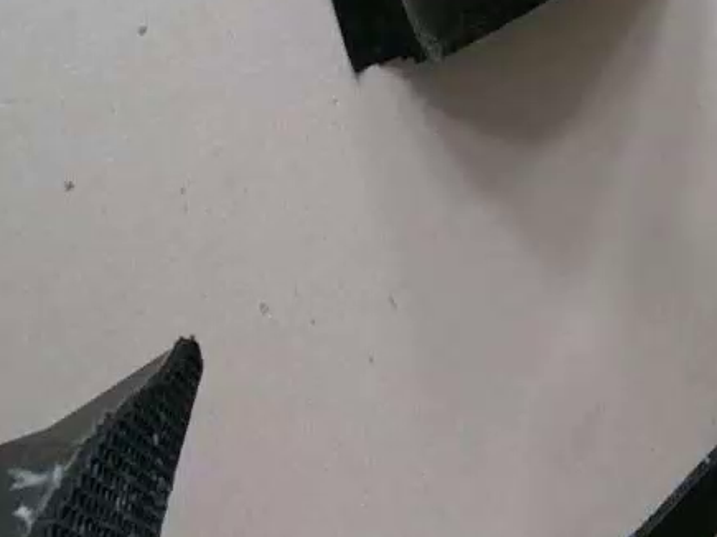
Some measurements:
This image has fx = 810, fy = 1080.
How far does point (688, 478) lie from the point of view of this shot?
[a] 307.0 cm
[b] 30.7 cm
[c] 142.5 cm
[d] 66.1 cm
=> [d] 66.1 cm
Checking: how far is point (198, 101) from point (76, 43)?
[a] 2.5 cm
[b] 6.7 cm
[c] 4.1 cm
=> [b] 6.7 cm
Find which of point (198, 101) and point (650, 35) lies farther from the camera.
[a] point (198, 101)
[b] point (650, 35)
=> [b] point (650, 35)
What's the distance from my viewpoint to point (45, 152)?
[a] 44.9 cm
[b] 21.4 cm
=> [a] 44.9 cm
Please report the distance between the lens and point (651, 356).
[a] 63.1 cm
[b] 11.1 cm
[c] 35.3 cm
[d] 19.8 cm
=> [a] 63.1 cm
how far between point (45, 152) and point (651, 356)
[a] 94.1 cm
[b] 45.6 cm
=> [b] 45.6 cm
